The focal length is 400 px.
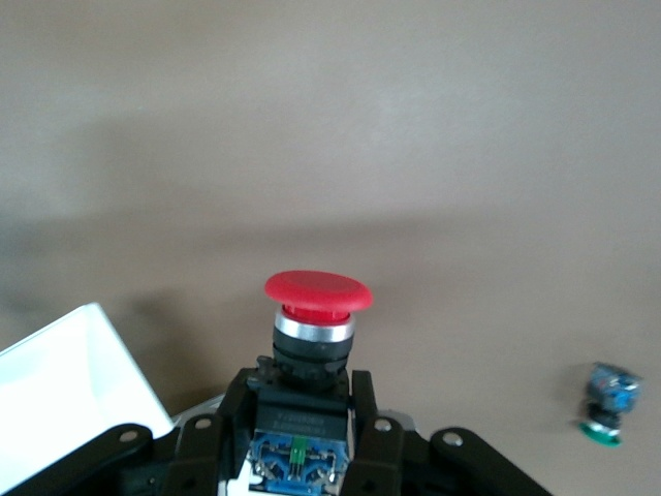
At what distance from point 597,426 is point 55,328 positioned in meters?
0.54

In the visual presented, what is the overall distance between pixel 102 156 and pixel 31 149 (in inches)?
3.49

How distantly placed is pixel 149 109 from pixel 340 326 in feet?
1.31

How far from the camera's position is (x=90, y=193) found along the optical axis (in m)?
0.46

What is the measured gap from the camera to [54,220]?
1.556ft

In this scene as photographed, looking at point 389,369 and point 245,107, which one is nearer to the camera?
point 245,107

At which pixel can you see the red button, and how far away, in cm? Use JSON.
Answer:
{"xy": [318, 293], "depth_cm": 14.6}

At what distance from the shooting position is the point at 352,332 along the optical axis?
154mm

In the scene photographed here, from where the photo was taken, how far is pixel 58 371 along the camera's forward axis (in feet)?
1.15

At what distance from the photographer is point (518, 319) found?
1.433 ft

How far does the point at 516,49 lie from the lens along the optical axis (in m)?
0.38

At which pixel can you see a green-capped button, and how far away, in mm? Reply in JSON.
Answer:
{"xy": [602, 408], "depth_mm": 418}

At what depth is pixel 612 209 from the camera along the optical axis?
403mm

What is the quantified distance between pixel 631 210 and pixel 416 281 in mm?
227

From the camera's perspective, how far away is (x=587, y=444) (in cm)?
45.7

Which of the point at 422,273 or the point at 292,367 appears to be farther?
the point at 422,273

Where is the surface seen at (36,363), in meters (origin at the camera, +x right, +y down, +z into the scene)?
(-0.258, 0.099, 0.344)

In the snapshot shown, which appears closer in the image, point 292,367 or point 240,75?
point 292,367

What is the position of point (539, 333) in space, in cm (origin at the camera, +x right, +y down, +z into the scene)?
(22.8, 9.2, 43.7)
